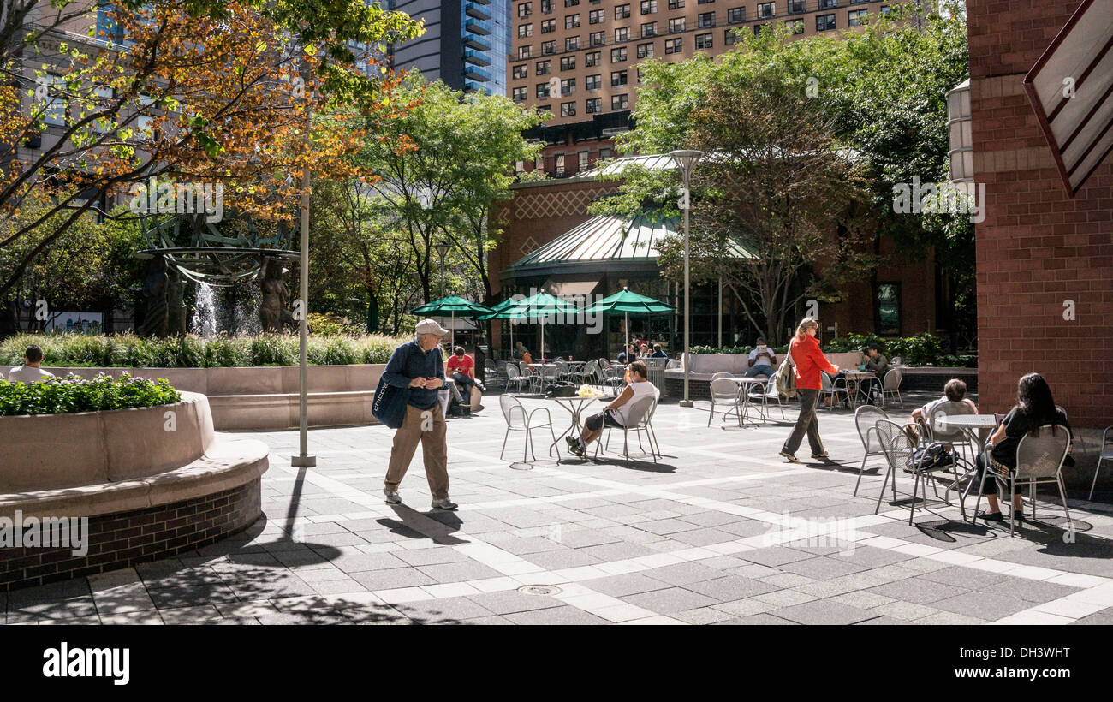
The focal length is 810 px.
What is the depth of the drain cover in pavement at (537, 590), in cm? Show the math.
Edge pixels: (517, 590), (561, 590)
Real size ≈ 28.1 cm
Size in pixels = 561 - 517 = 44 px
Depth = focal length * real size / size in pixels = 810 * 28.1 / 44 = 517.3 cm
